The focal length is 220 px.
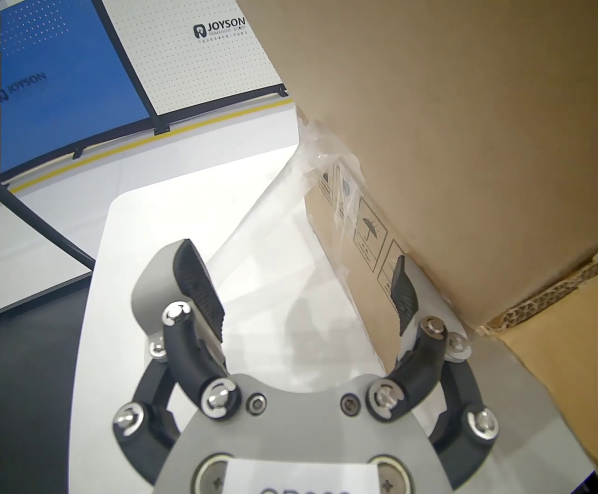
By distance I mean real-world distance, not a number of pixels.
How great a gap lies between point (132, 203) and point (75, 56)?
1.997m

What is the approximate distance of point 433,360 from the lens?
7.1 centimetres

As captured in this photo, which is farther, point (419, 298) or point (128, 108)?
point (128, 108)

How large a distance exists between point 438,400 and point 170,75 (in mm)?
2424

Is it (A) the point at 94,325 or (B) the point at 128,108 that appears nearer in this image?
(A) the point at 94,325

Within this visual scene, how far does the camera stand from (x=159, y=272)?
0.293ft

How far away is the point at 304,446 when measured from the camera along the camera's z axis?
0.055m

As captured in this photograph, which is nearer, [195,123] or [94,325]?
[94,325]

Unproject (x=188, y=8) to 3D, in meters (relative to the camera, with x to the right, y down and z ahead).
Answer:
(-0.832, -1.685, 1.429)

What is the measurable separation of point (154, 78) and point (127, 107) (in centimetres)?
33.1

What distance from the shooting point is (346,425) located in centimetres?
5.7

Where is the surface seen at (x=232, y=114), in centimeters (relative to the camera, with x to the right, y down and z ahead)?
(-66.9, -122.7, 201.8)

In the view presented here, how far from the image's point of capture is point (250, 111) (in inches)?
80.03

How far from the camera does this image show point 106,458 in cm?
18.6

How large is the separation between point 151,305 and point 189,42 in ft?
7.586

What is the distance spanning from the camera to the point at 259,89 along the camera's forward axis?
202.1 cm

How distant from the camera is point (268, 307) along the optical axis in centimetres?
26.5
